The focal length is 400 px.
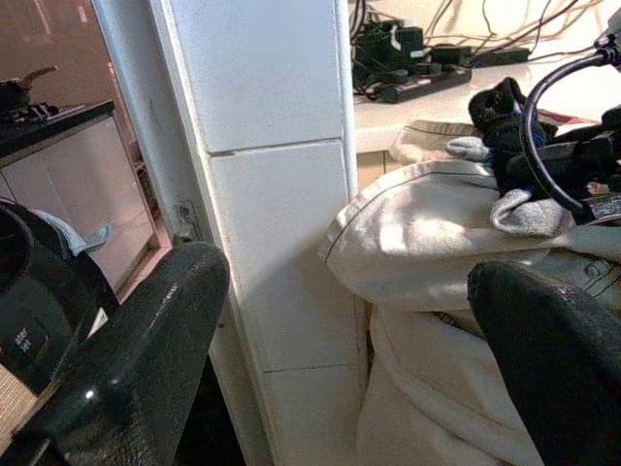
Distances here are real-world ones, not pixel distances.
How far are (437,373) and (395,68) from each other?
2.265 feet

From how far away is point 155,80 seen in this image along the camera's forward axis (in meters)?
0.295

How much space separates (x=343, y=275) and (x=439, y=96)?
1.759 feet

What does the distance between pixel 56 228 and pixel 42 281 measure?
2.34 inches

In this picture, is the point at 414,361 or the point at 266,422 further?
the point at 266,422

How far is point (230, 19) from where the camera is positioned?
0.286 meters

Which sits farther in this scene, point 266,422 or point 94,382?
point 266,422

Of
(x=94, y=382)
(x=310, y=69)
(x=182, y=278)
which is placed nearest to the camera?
(x=94, y=382)

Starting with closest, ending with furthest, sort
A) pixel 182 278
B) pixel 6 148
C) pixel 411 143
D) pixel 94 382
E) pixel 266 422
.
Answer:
1. pixel 94 382
2. pixel 182 278
3. pixel 411 143
4. pixel 266 422
5. pixel 6 148

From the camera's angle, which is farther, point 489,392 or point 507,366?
point 489,392

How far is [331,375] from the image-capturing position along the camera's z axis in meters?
0.470

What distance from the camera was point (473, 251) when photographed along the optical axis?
0.253 m

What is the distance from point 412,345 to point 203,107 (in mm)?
254

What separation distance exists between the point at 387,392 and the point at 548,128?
272 millimetres

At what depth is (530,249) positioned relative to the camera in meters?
0.242

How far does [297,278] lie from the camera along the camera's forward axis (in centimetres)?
40.0

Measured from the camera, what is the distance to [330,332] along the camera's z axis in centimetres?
43.6

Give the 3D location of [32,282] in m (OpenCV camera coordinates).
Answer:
(-0.168, 0.030, 0.234)

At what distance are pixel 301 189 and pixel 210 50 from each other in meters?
0.132

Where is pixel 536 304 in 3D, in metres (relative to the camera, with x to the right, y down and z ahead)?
(0.042, 0.014, 0.076)

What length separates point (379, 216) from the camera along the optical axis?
0.974 feet

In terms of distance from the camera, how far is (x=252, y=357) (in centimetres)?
44.7

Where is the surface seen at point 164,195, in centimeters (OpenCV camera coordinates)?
(-12.9, -3.2, 33.9)
